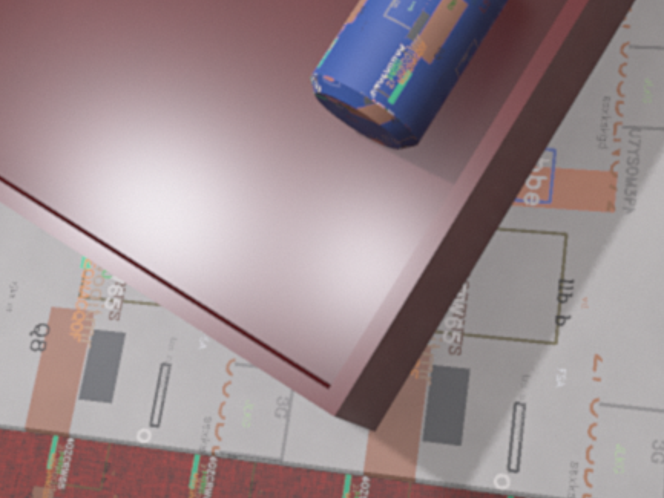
Input: Quick one: depth of the jar seen at (419, 25)?
Output: around 485 millimeters
Input: How far away does the spot at (249, 481) sit from the point where this was shot?
Output: around 1492 millimeters
Input: Say whether the spot at (112, 232) is located less than 400 millimeters from the camera that shot this. Answer yes or no.
Output: no
Input: Ranking the spot at (97, 190) and the spot at (486, 184) by distance from the camera, which comes out farther?
Output: the spot at (97, 190)
Input: From where this photo was taken, how far away is the spot at (508, 3)?
Output: around 541 millimeters
Input: Estimate how far from the lens the spot at (387, 13) is.
Output: around 489 millimeters
